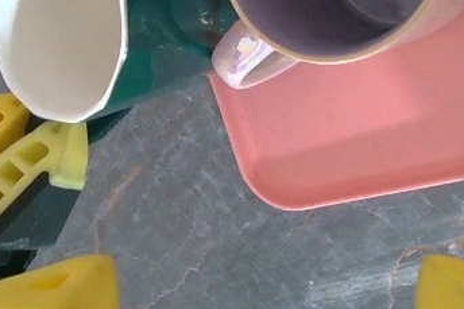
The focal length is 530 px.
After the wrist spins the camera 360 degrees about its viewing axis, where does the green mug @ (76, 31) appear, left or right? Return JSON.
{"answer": "left"}

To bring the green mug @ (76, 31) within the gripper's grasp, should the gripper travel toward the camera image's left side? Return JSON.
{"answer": "yes"}

